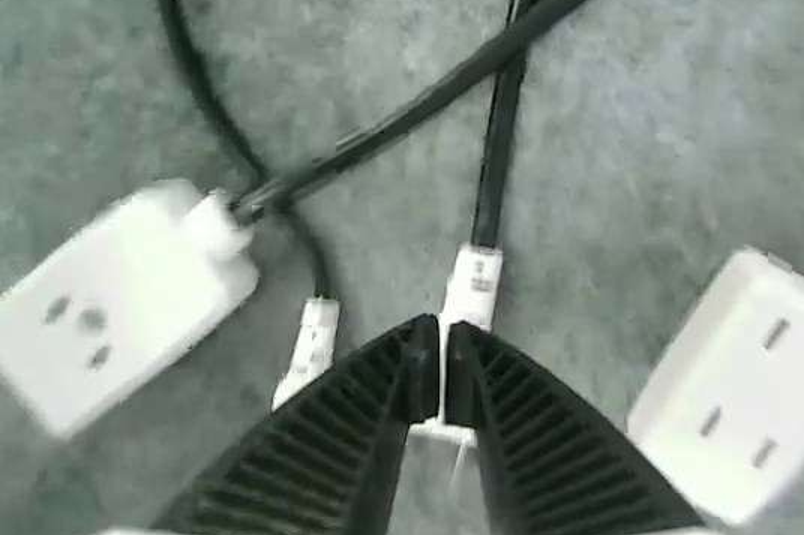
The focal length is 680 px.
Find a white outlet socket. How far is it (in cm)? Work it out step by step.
Position in the image: (120, 295)
Edge pixels: (74, 237), (173, 362)
Size in pixels = sqrt((173 - 74)**2 + (362 - 237)**2) = 159 px
Physical size ~ 3.3 cm
Distance = focal length * physical size / size in pixels = 680 * 3.3 / 159 = 14.1 cm
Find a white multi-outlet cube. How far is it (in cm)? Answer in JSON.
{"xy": [759, 388], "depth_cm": 13.9}
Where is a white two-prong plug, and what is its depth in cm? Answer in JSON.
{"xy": [470, 280], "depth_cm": 15.7}
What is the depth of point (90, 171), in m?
0.159
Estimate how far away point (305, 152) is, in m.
0.159
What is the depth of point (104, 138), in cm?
15.9
